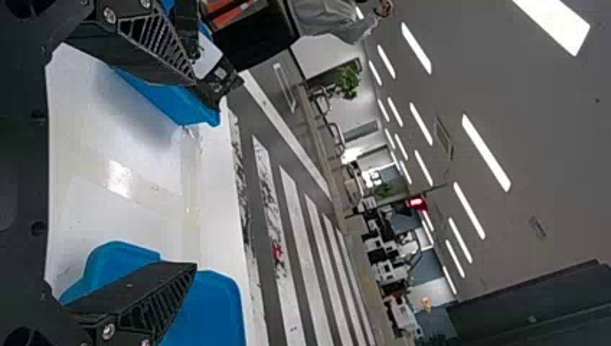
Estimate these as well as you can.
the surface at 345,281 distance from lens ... 5.29 meters
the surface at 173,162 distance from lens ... 0.57 meters
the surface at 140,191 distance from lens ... 0.46 meters
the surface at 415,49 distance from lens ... 5.55 meters
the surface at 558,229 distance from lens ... 3.36 meters
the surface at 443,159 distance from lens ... 6.74 meters
